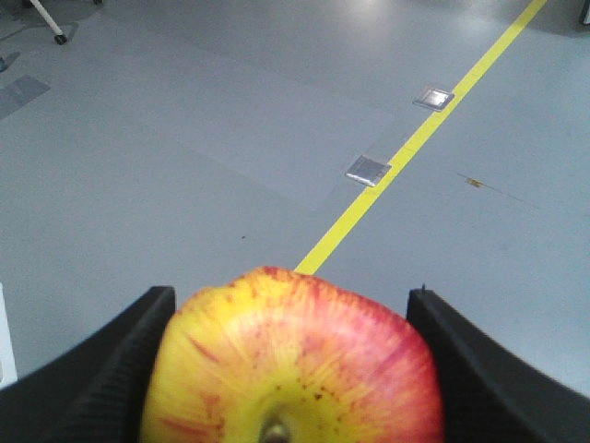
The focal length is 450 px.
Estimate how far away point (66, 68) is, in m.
2.316
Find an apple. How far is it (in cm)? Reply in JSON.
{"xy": [279, 355], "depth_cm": 9.3}
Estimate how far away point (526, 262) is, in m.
1.235
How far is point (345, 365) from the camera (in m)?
0.092
